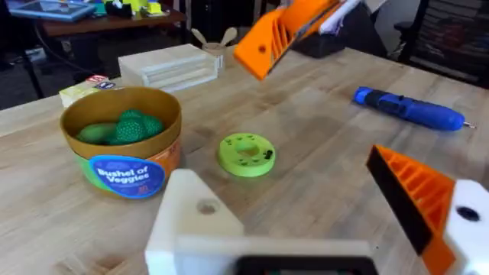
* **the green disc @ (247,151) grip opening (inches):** 3
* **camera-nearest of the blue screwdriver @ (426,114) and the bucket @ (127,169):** bucket
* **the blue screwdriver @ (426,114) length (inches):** 10
